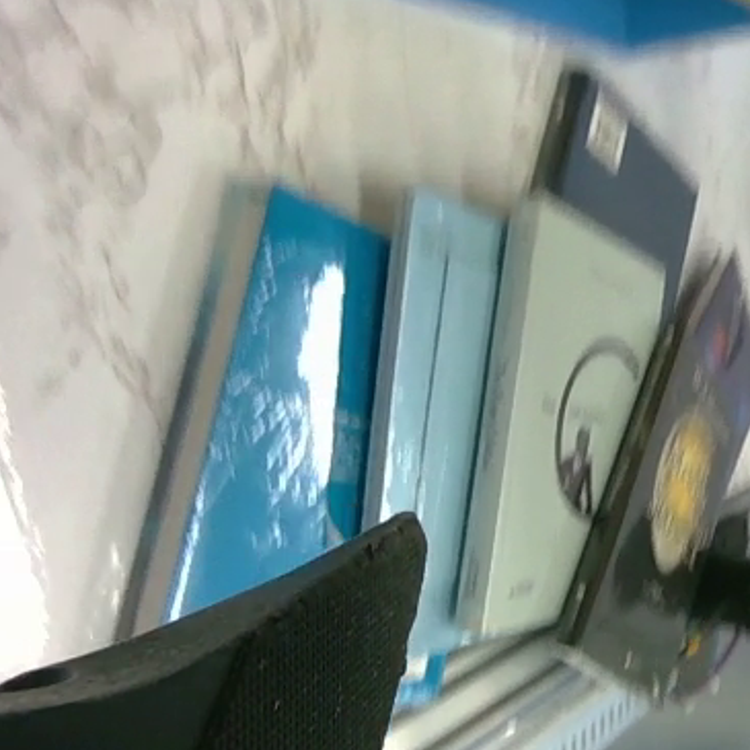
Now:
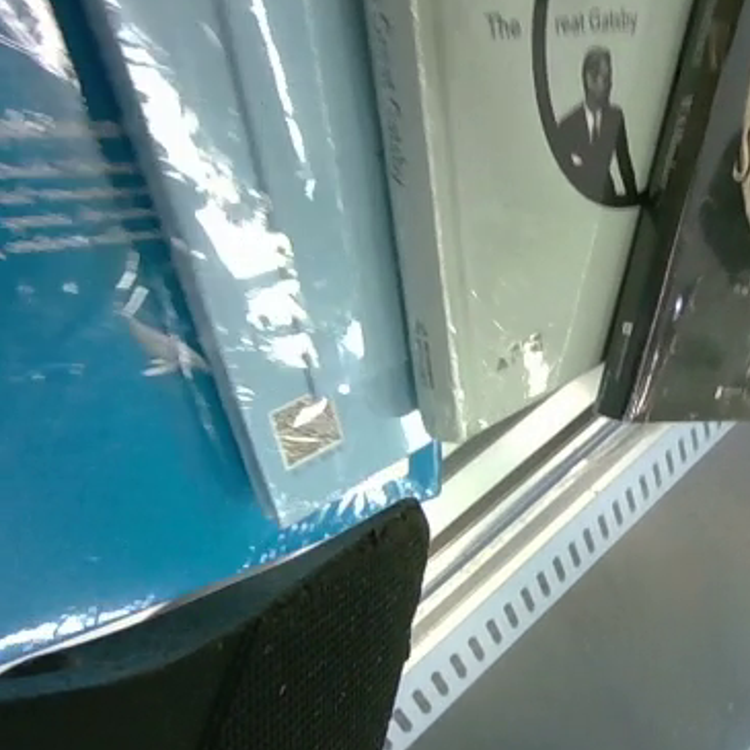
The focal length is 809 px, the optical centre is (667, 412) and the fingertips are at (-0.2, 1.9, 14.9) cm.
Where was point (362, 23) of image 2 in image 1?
[483, 395]
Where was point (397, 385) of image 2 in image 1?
[444, 604]
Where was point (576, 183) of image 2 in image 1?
[563, 498]
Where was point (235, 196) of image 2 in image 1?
[408, 469]
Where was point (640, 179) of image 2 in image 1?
[594, 506]
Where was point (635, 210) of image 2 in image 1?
[589, 524]
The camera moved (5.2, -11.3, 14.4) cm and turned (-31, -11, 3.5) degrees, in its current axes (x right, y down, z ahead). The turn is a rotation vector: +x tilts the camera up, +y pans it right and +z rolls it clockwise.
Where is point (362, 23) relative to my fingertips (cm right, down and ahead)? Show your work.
Match in image 1: (483, 395)
Lens distortion: small
Without the rotation = (483, 395) rotated by (31, 11, -3.5) degrees = (612, -82)
Parallax in x = 612 - 362 = 250 px
Pixels from centre = 612 - 667 = -55 px
Depth = (focal length * move right - pixels from centre * move ahead) / parallax = (809 * 5.2 - (-55) * 14.4) / 250 = (4206.8 - (-792)) / 250 = 4998.8 / 250 = 20.0 cm
Right of the camera = (x - centre x) * depth / focal length = (362 - 667) * 20.0 / 809 = -7.5 cm
Down from the camera = (y - centre y) * depth / focal length = (23 - 412) * 20.0 / 809 = -9.6 cm
From the fingertips = (right, down, depth) - fingertips = (-7.5, -9.6, 20.0) - (-0.2, 1.9, 14.9) = (-7.3, -11.5, 5.1) cm
Is that point where the fingertips would close? no
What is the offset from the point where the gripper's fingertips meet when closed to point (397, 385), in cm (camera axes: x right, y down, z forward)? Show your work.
Match in image 1: (444, 604)
Lens distortion: small
Without the rotation = (444, 604) rotated by (31, 11, -3.5) degrees = (604, 163)
Parallax in y = 163 - 385 = -222 px
Pixels from centre = 163 - 412 = -249 px
Depth = (focal length * move down - pixels from centre * move ahead) / parallax = (809 * (-11.3) - (-249) * 14.4) / (-222) = (-9141.7 - (-3585.6)) / (-222) = -5556.1 / (-222) = 25.0 cm
Right of the camera = (x - centre x) * depth / focal length = (397 - 667) * 25.0 / 809 = -8.3 cm
Down from the camera = (y - centre y) * depth / focal length = (385 - 412) * 25.0 / 809 = -0.8 cm
From the fingertips = (right, down, depth) - fingertips = (-8.3, -0.8, 25.0) - (-0.2, 1.9, 14.9) = (-8.1, -2.7, 10.1) cm
Is that point where the fingertips would close? no
